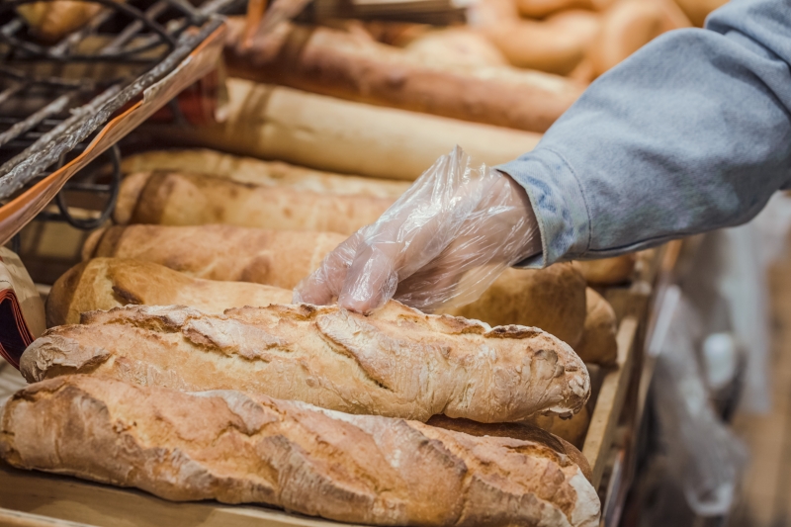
the crusty baguette at pixel [328, 357] size along longest axis:
36.5cm.
the sleeve cuff at pixel [553, 206] ↔ the plastic glove at pixel [430, 243] distance:
10.7cm.
object width the crusty baguette at pixel [328, 357]:
6.5cm.
